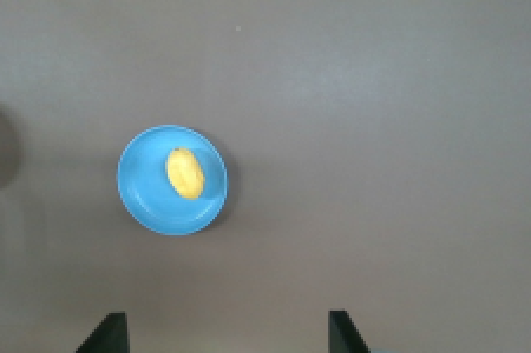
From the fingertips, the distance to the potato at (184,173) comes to 16.1 inches.
